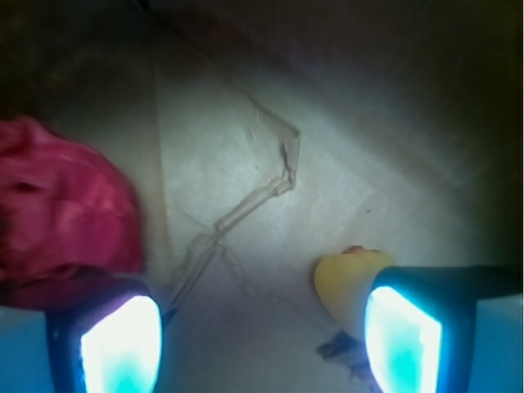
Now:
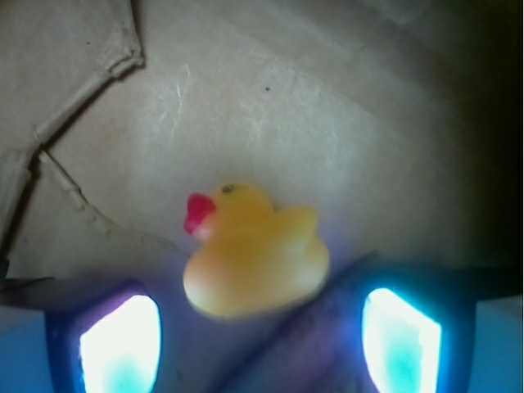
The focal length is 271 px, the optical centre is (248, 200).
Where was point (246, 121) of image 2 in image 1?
[353, 230]
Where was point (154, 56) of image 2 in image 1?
[299, 182]
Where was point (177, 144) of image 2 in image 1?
[308, 241]
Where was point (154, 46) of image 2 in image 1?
[299, 175]
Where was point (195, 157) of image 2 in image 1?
[319, 251]
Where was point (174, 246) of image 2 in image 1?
[299, 309]
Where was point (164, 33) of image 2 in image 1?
[306, 167]
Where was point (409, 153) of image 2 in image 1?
[453, 260]
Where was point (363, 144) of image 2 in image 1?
[425, 252]
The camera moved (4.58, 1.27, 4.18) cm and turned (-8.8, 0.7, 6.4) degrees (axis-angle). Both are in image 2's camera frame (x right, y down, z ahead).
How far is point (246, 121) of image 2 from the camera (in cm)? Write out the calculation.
Same point in image 1: (353, 230)
Lens distortion: small
Without the rotation = (353, 230) rotated by (8.8, -0.7, -6.4) degrees = (349, 177)
Disparity in x = 349 − 246 = 103 px
Pixels from centre = 349 − 248 = 101 px
Depth = (focal length × move right − pixels from centre × move ahead) / disparity = (271 × 4.58 − 101 × 4.18) / 103 = (1241.18 − 422.18) / 103 = 819 / 103 = 8.0 cm
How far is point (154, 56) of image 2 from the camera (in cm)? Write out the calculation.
Same point in image 1: (299, 182)
Lens distortion: small
Without the rotation = (299, 182) rotated by (8.8, -0.7, -6.4) degrees = (292, 134)
Disparity in x = 292 − 154 = 138 px
Pixels from centre = 292 − 248 = 44 px
Depth = (focal length × move right − pixels from centre × move ahead) / disparity = (271 × 4.58 − 44 × 4.18) / 138 = (1241.18 − 183.92) / 138 = 1057.26 / 138 = 7.7 cm
